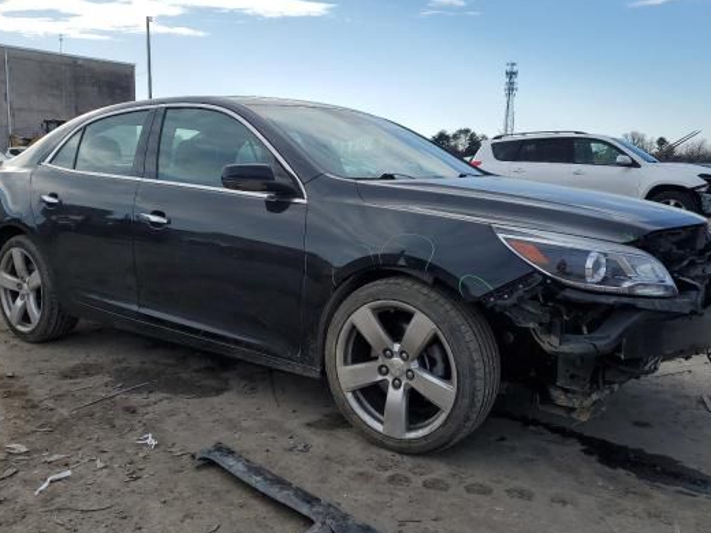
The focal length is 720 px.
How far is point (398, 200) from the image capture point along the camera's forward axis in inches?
127

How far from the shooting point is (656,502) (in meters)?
2.86

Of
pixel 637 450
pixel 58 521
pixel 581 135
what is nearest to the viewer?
pixel 58 521

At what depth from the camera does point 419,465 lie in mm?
3108

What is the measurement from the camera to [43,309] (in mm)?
4661

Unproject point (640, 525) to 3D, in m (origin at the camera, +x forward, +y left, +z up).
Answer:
(2.67, -1.06, -0.96)

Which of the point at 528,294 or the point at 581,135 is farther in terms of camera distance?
the point at 581,135

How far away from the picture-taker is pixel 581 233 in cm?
292

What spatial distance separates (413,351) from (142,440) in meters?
1.34

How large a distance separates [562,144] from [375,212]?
1004cm

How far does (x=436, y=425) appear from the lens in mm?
3072

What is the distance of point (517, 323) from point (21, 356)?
11.0ft

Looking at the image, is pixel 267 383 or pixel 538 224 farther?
pixel 267 383

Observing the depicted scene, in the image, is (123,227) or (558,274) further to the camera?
(123,227)

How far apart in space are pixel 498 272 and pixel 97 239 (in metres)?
2.50

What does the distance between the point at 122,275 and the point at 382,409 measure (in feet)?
5.81

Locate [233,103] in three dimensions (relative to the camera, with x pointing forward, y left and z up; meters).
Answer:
(3.87, 0.66, 0.88)

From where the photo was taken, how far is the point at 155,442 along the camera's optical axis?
329 centimetres

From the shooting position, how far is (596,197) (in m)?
3.50

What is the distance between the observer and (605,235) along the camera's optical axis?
292cm

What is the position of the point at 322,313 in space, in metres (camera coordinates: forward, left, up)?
(3.35, 0.16, -0.22)

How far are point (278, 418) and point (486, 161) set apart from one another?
10159 millimetres

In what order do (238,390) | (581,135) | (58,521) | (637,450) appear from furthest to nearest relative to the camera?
(581,135), (238,390), (637,450), (58,521)
